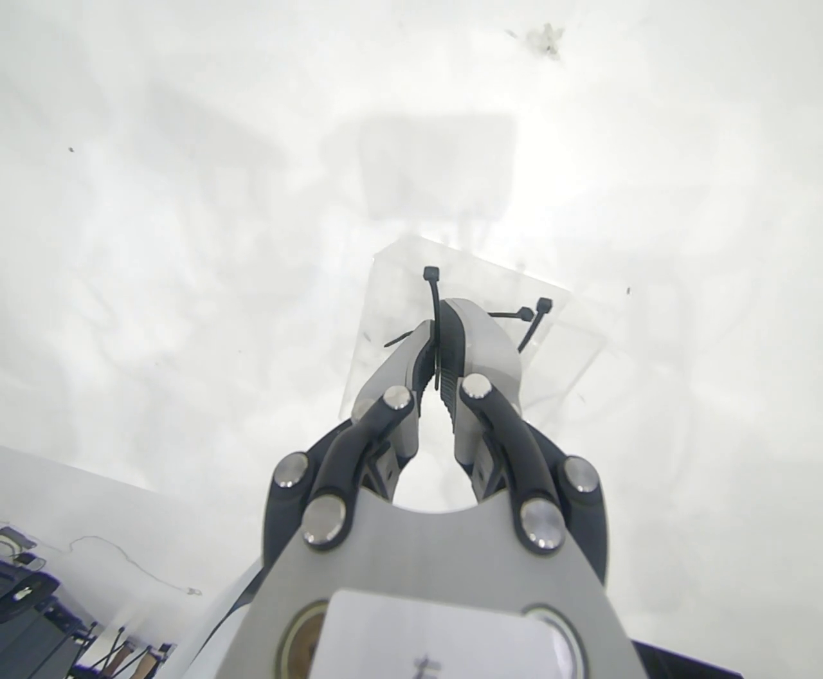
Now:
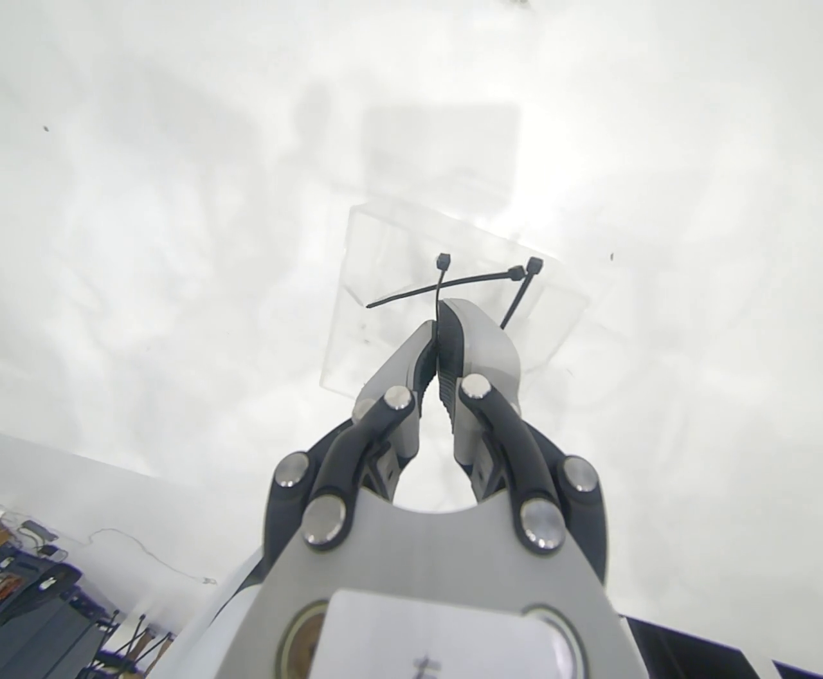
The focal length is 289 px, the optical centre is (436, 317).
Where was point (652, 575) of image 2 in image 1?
[654, 598]
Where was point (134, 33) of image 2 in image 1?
[164, 62]
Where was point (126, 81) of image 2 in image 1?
[154, 107]
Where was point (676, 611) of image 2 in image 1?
[676, 634]
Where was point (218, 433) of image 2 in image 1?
[221, 448]
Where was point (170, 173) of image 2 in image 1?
[193, 197]
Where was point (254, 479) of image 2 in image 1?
[254, 496]
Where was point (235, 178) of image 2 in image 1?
[258, 203]
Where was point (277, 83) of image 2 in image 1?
[306, 118]
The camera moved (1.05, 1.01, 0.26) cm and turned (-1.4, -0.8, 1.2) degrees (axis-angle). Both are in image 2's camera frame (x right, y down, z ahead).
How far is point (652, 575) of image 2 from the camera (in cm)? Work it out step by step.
Match in image 1: (654, 598)
Lens distortion: small
With the camera's turn undone = (654, 598) rotated by (1.4, 0.8, -1.2) degrees = (661, 583)
Shift in x = 661 - 652 = 9 px, too small to triangulate
Depth by eye: about 24.3 cm
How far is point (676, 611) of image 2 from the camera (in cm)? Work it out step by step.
Match in image 1: (676, 634)
Lens distortion: small
With the camera's turn undone = (676, 634) rotated by (1.4, 0.8, -1.2) degrees = (683, 617)
Shift in x = 683 - 676 = 7 px, too small to triangulate
Depth by eye: about 26.3 cm
